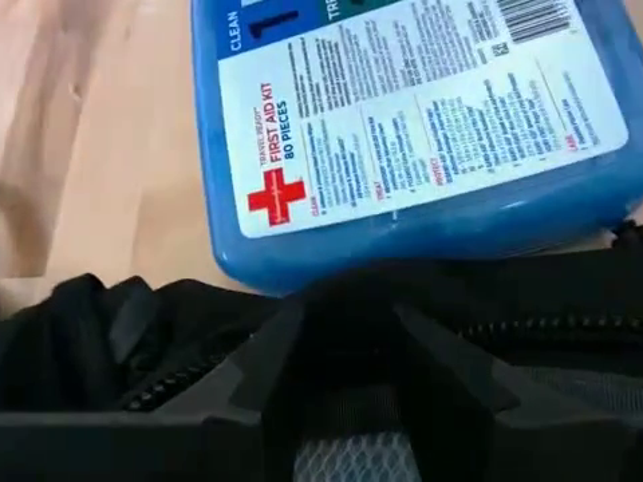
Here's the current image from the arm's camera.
[INFO] camera-to-point at <599, 81> distance: 0.112 m.
[INFO] farthest of the point at <445, 459> and the point at <614, 125>: The point at <614, 125>.
[INFO] farther item, the point at <8, 139> vs the point at <574, 364>: The point at <8, 139>.
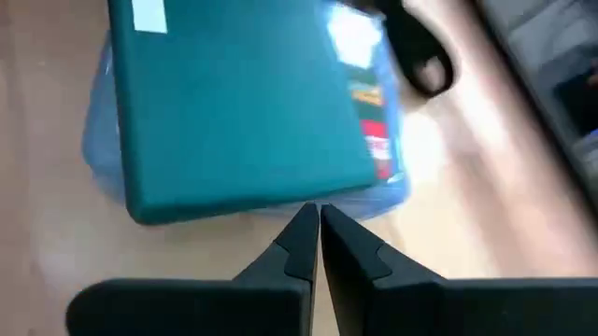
[INFO] camera-to-point at <582, 180> distance: 0.314 m.
[INFO] farthest of the point at <82, 165> and the point at <211, 117>: The point at <82, 165>.
[INFO] farther item, the point at <391, 201> vs the point at <306, 105>: The point at <391, 201>.
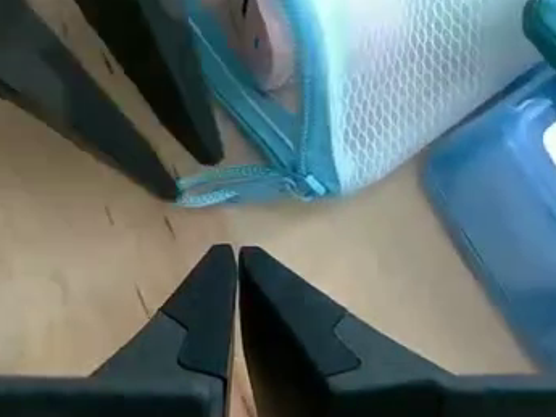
[INFO] camera-to-point at <445, 342> distance: 0.179 m.
[INFO] farthest of the point at <527, 396> and the point at <228, 308>: The point at <228, 308>.
[INFO] farther item, the point at <218, 309> vs the point at <8, 338>: The point at <8, 338>.
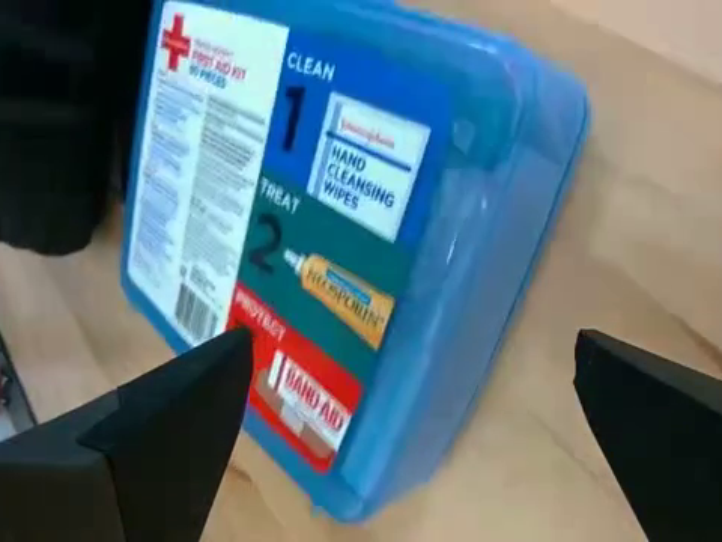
[INFO] camera-to-point at <442, 208> distance: 0.108 m.
[INFO] farthest of the point at <291, 345> and the point at <71, 100>: The point at <71, 100>.
[INFO] farther item, the point at <71, 312> vs the point at <196, 88>: The point at <71, 312>.
